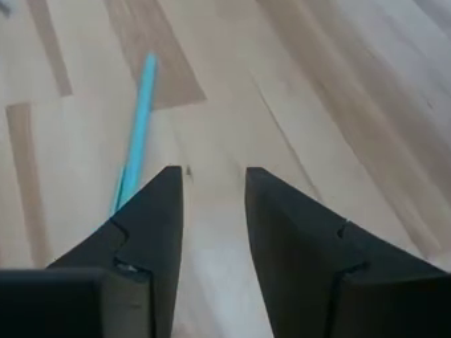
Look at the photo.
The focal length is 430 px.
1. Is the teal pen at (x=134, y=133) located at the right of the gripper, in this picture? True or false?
False.
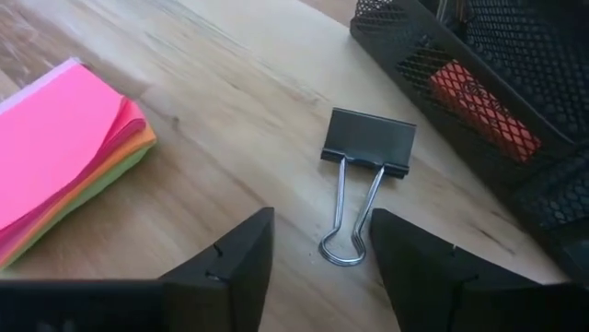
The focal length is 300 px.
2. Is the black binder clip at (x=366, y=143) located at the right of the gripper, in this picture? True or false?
True.
